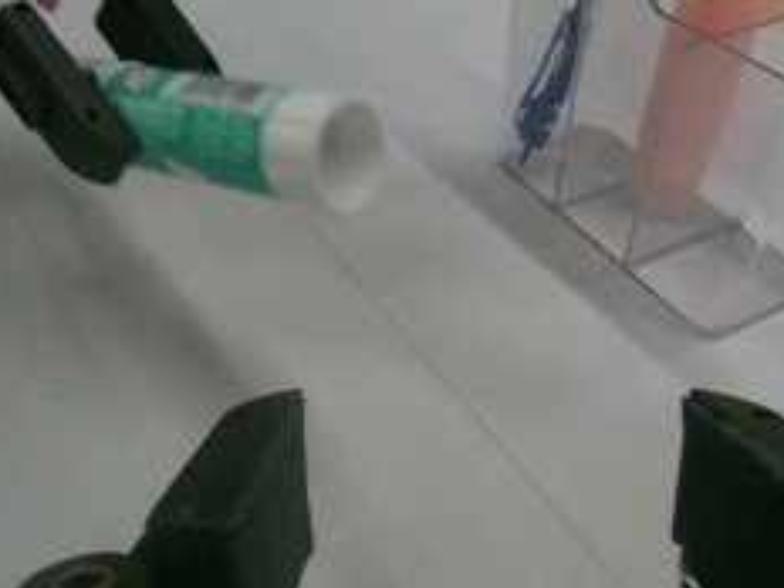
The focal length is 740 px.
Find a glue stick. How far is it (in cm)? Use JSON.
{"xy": [268, 140], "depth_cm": 15.8}
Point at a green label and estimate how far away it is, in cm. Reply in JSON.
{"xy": [197, 116], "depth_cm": 16.4}
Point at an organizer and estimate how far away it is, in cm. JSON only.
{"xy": [711, 113], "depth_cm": 20.2}
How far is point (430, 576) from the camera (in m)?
0.19
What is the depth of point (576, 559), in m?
0.19
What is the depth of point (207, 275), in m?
0.26
